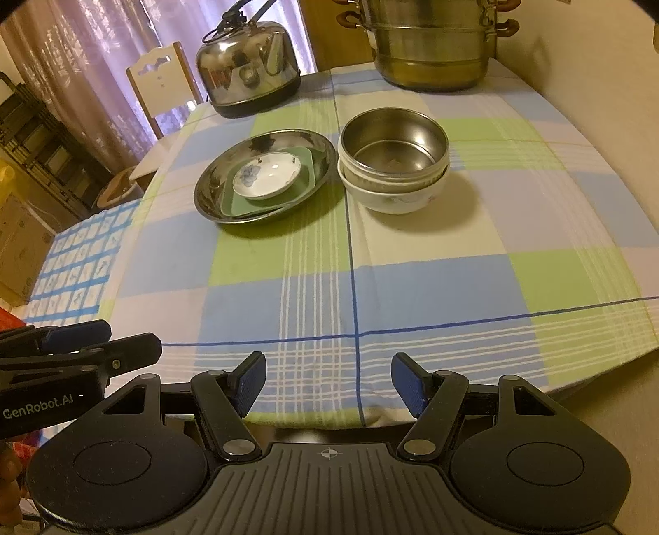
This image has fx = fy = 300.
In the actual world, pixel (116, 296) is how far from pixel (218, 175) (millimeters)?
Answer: roughly 244 mm
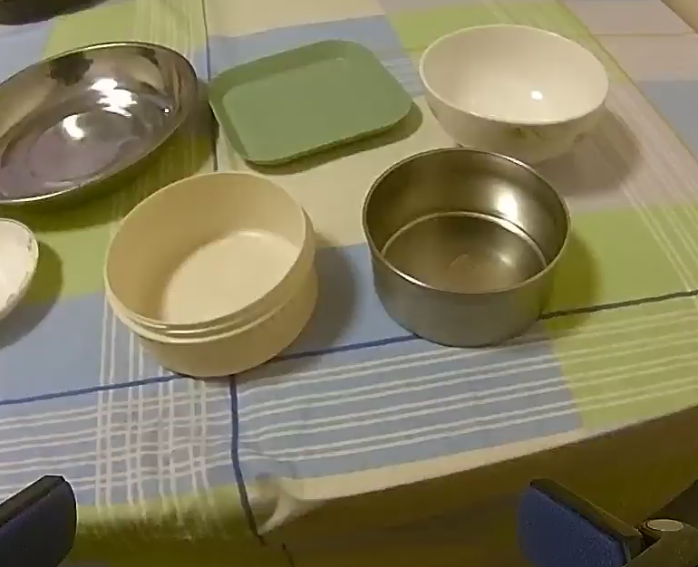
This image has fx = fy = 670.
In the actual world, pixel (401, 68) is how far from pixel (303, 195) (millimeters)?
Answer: roughly 168 mm
